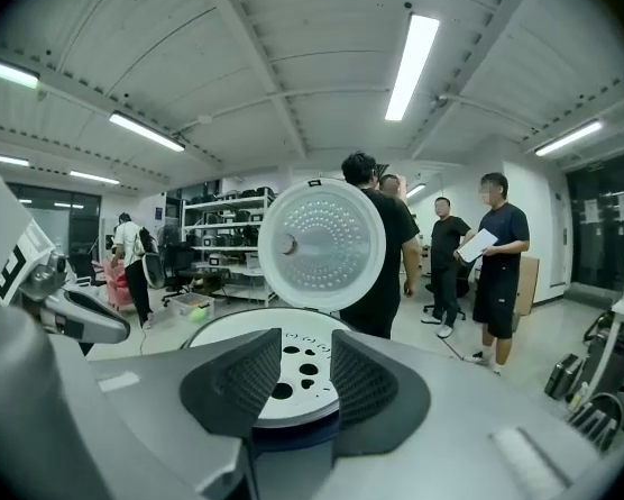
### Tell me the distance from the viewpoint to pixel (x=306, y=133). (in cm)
approx. 244.3 centimeters

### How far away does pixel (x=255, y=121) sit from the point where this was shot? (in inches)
approx. 80.7 inches

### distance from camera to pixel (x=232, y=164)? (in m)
approx. 3.229 meters

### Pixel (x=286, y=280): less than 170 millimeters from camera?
no

